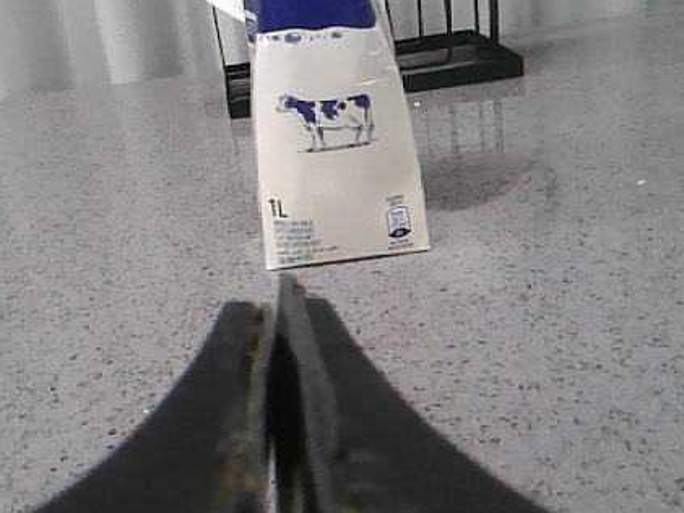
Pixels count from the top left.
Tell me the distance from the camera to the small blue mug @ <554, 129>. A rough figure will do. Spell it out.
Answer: No small blue mug in view.
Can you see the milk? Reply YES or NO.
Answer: YES.
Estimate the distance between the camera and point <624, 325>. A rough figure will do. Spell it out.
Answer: Thirty centimetres.
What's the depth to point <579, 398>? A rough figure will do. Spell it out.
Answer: Twenty-seven centimetres.
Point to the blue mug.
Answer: Can't see any blue mug.
